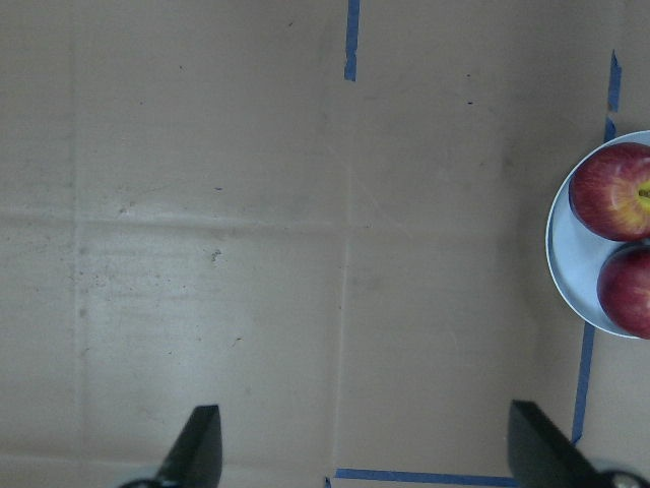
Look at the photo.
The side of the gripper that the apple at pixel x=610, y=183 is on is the right.
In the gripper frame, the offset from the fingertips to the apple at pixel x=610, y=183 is 200 mm to the right, 84 mm up and 205 mm forward.
